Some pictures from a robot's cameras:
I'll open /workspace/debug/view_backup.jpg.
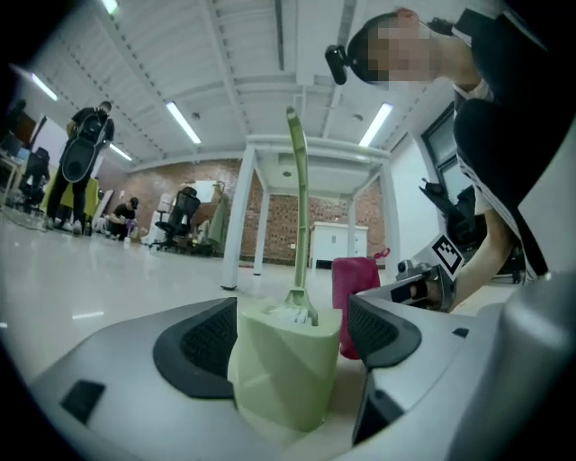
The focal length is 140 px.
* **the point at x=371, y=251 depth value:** 2.72 meters
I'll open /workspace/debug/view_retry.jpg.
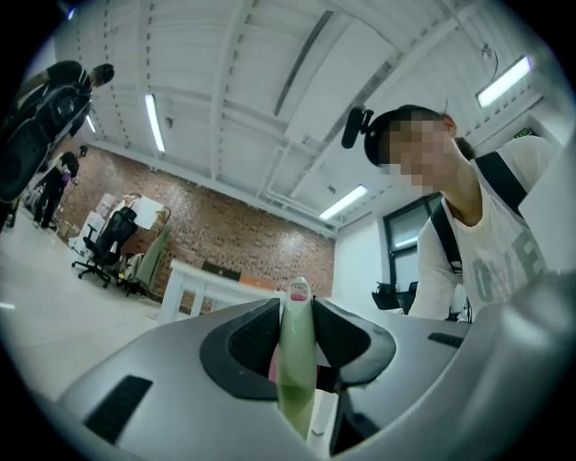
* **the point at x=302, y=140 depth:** 1.63 meters
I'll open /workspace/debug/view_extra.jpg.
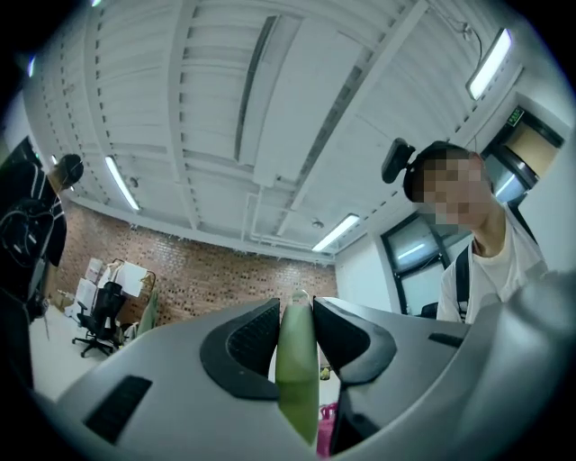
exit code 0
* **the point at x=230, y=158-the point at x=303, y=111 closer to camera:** the point at x=303, y=111
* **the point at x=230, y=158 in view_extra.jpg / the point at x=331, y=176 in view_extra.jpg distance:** 1.40 meters
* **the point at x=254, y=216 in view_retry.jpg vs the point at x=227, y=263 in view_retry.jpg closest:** the point at x=227, y=263 in view_retry.jpg
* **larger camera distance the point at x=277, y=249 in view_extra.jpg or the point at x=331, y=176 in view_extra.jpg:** the point at x=277, y=249 in view_extra.jpg
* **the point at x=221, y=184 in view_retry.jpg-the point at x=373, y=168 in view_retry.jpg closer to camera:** the point at x=373, y=168 in view_retry.jpg
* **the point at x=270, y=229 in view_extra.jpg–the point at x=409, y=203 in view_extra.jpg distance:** 2.64 meters
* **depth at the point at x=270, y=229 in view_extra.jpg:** 2.86 meters
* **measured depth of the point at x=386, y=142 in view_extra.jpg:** 1.32 meters
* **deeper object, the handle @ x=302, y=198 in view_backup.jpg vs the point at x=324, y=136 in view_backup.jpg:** the point at x=324, y=136 in view_backup.jpg
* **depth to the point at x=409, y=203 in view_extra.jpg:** 1.82 meters
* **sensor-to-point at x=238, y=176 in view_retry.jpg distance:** 2.84 meters
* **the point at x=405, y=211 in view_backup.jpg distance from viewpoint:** 2.23 meters
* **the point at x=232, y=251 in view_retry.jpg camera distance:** 2.46 meters
